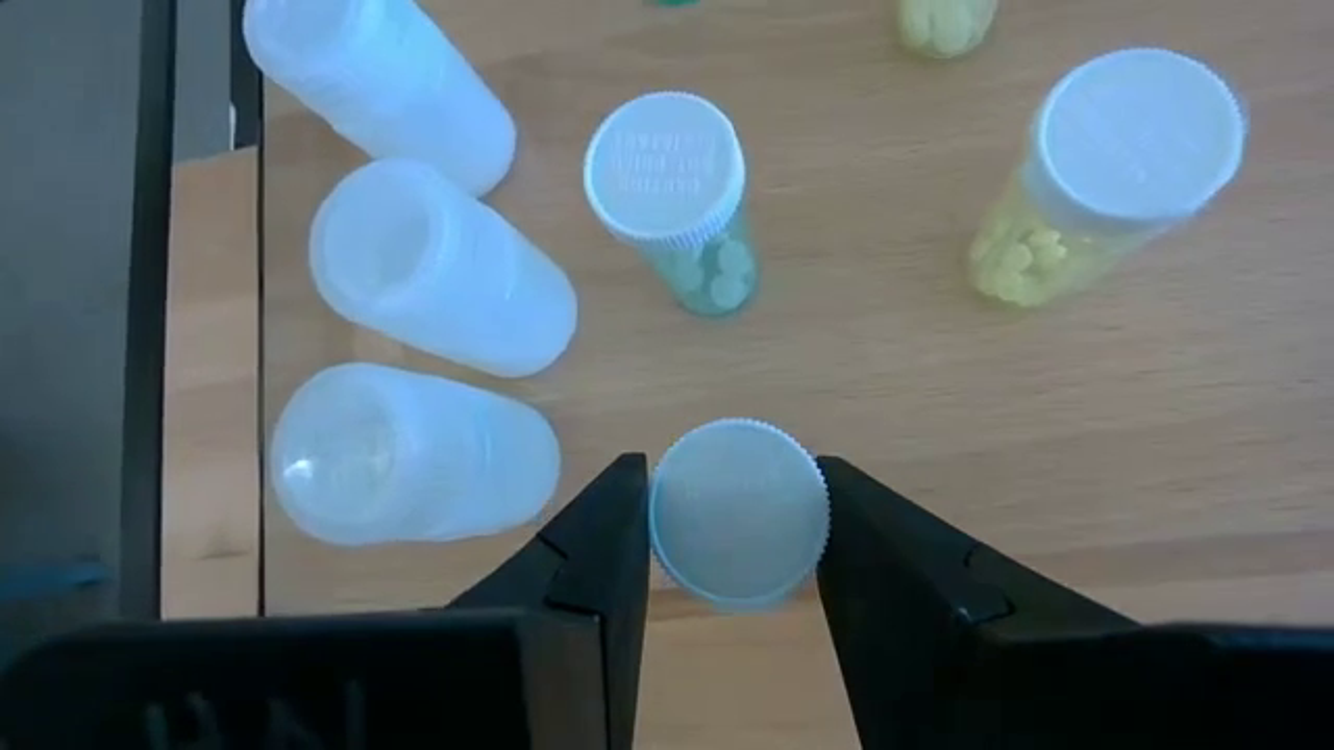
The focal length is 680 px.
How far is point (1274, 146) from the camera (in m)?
0.148
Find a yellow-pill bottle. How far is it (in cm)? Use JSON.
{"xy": [951, 40], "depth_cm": 16.0}
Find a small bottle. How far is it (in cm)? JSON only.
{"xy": [1137, 134], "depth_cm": 9.6}
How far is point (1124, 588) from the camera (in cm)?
14.1
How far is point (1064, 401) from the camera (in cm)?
14.8
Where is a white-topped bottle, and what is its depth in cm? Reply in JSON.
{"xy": [432, 273], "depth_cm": 11.8}
